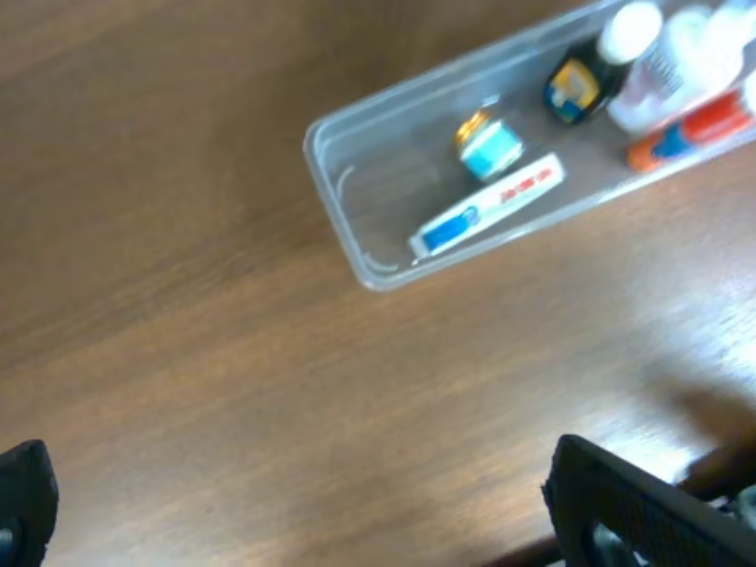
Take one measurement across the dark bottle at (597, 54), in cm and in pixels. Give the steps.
Actual size ≈ 4.1 cm
Edge pixels: (581, 43), (627, 76)
Size in the image = √((627 − 581)² + (76 − 43)²) = 57 px
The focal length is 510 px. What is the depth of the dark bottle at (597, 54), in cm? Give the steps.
Distance from the camera = focal length × actual size ÷ size in the image = 510 × 4.1 ÷ 57 = 36.7 cm
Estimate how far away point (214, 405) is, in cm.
46.0
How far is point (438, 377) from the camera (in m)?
0.448
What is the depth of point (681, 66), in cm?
35.6
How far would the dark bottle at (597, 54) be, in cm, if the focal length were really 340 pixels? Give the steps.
Distance from the camera = focal length × actual size ÷ size in the image = 340 × 4.1 ÷ 57 = 24.5 cm
